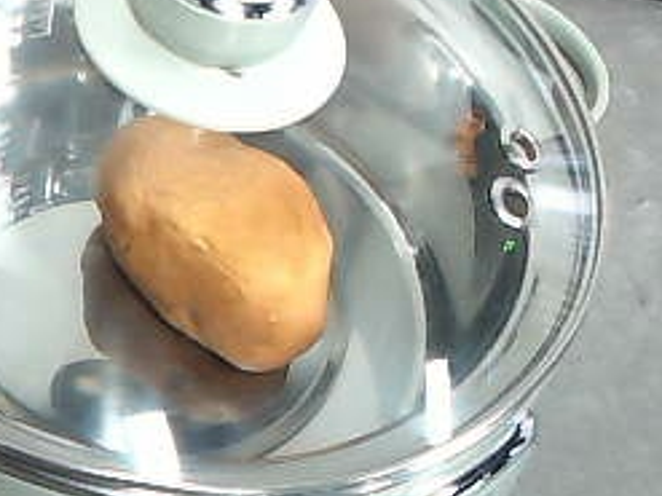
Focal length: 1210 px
Q: Which side of the photo is the orange-brown potato on, left or right?
A: left
Q: For the orange-brown potato to be kept by the crop, which half of the frame should be trimmed off, left or right?
A: right
